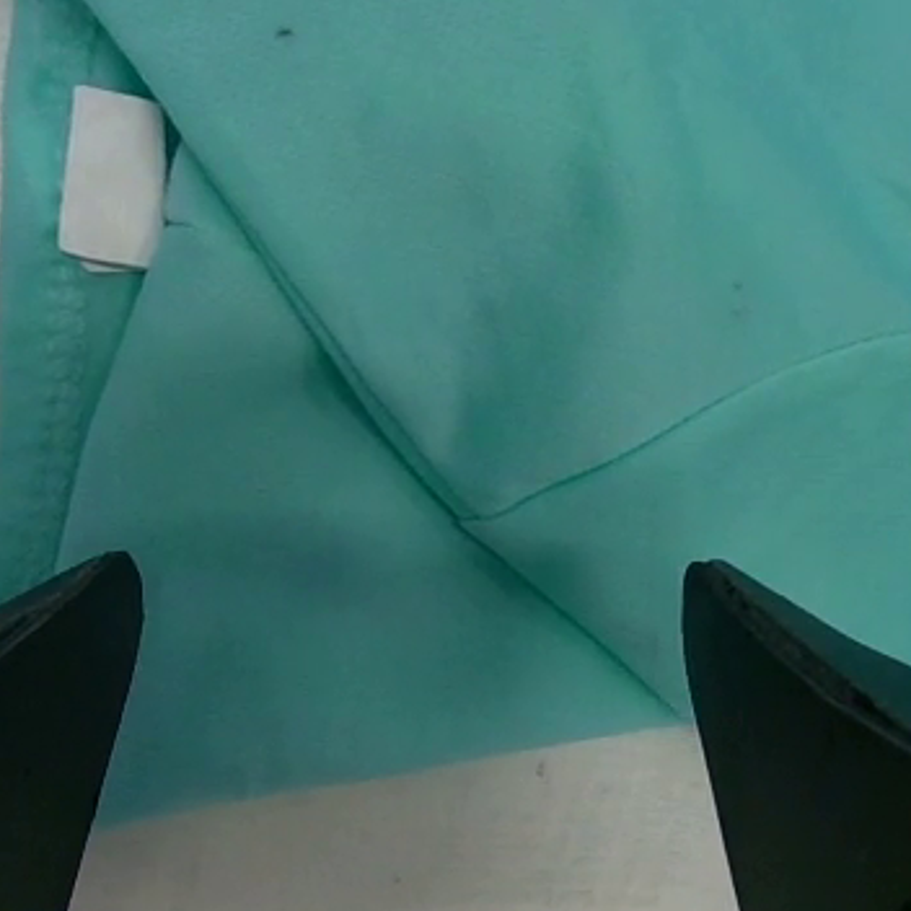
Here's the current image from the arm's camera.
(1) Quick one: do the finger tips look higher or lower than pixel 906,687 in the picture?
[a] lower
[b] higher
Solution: b
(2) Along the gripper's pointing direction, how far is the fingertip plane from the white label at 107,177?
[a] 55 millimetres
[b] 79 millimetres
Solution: a
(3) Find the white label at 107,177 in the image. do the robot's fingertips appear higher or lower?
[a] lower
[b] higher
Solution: a
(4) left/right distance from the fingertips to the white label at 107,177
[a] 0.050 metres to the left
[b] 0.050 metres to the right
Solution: a
